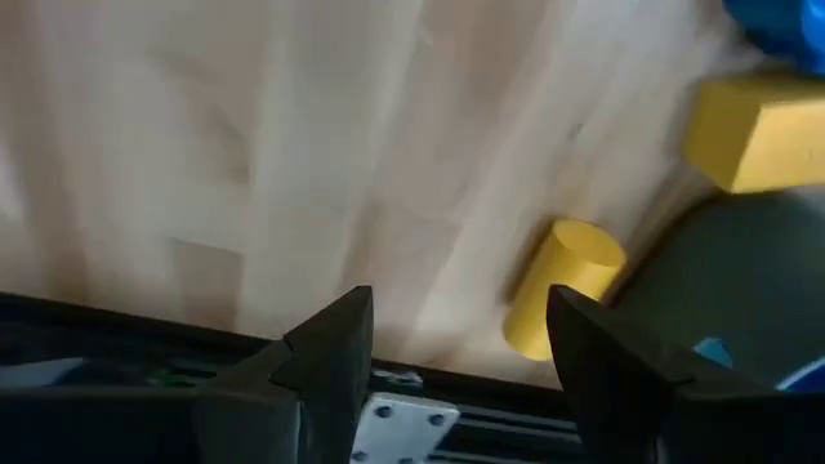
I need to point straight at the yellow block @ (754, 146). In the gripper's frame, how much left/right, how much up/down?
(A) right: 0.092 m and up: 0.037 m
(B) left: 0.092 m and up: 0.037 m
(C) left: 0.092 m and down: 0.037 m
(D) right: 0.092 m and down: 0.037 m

(A)

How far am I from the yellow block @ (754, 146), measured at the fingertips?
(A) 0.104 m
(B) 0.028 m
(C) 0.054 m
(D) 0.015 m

(A)

